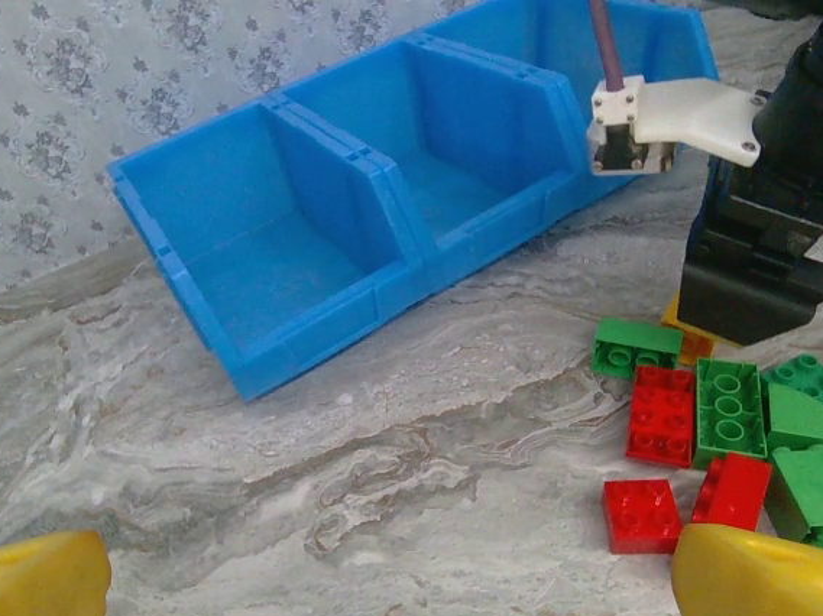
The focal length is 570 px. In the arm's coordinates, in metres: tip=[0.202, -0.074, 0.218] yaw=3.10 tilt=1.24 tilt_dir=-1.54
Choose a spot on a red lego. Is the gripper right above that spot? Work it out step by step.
Red lego: at (640, 506)
Going straight down, the gripper lands: below the image
Error right in the image: about 0.092 m
Error up in the image: about 0.104 m
Image right, in the arm's axes = (cos(yaw), sin(yaw)) = (cos(3.10), sin(3.10)) = (-0.999, 0.042)
Image up, in the arm's axes = (-sin(yaw), cos(yaw)) = (-0.042, -0.999)
Move = error right * image right + error up * image up = 0.092 * (-0.999, 0.042) + 0.104 * (-0.042, -0.999) = (-0.096, -0.100) m
Target = tip + move = (0.202, -0.074) + (-0.096, -0.100) = (0.106, -0.174) m
Length of the move = sqrt((-0.096)^2 + (-0.100)^2) = 0.139 m
Lined up (within 0.02 m)? 0.139 >= 0.02, so no
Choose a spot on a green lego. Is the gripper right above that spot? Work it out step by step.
Green lego: at (627, 346)
Going straight down, the gripper lands: below the image
Error right in the image: about 0.111 m
Error up in the image: about 0.200 m
Image right, in the arm's axes = (cos(yaw), sin(yaw)) = (cos(3.10), sin(3.10)) = (-0.999, 0.042)
Image up, in the arm's axes = (-sin(yaw), cos(yaw)) = (-0.042, -0.999)
Move = error right * image right + error up * image up = 0.111 * (-0.999, 0.042) + 0.200 * (-0.042, -0.999) = (-0.119, -0.195) m
Target = tip + move = (0.202, -0.074) + (-0.119, -0.195) = (0.083, -0.269) m
Length of the move = sqrt((-0.119)^2 + (-0.195)^2) = 0.228 m
Lined up (within 0.02 m)? 0.228 >= 0.02, so no
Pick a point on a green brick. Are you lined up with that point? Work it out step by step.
Green brick: at (803, 372)
Going straight down, the gripper lands: below the image
Error right in the image: about 0.201 m
Error up in the image: about 0.175 m
Image right, in the arm's axes = (cos(yaw), sin(yaw)) = (cos(3.10), sin(3.10)) = (-0.999, 0.042)
Image up, in the arm's axes = (-sin(yaw), cos(yaw)) = (-0.042, -0.999)
Move = error right * image right + error up * image up = 0.201 * (-0.999, 0.042) + 0.175 * (-0.042, -0.999) = (-0.208, -0.166) m
Target = tip + move = (0.202, -0.074) + (-0.208, -0.166) = (-0.006, -0.240) m
Length of the move = sqrt((-0.208)^2 + (-0.166)^2) = 0.266 m
Lined up (within 0.02 m)? 0.266 >= 0.02, so no
